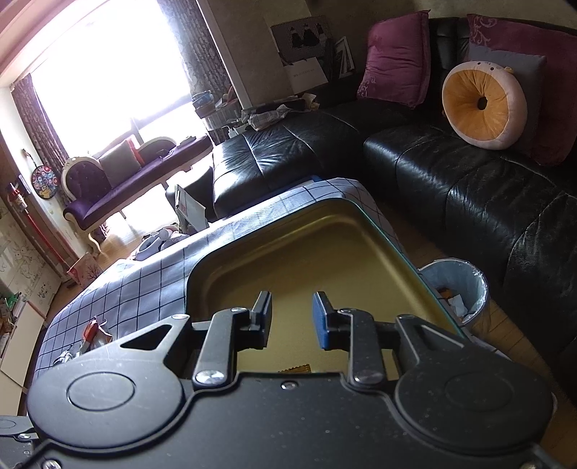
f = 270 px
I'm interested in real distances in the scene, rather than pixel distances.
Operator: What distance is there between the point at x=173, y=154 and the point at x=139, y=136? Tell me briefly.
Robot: Roughly 0.64 m.
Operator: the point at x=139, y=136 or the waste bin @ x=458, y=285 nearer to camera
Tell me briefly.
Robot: Should be the waste bin @ x=458, y=285.
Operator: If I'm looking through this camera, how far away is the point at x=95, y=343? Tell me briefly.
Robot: Close to 0.27 m.
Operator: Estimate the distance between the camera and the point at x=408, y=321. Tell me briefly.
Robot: 0.08 m from the camera.
